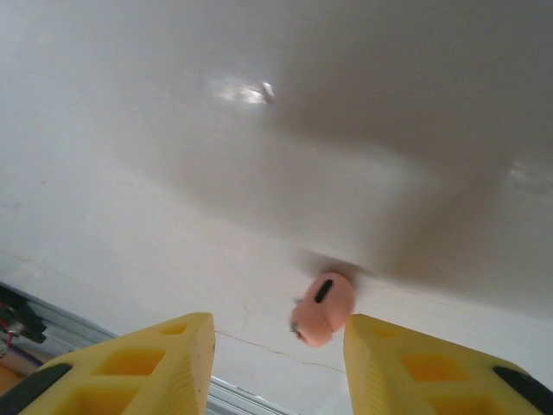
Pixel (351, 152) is 0.0 inches above the table.
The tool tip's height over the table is 0.9 inches.
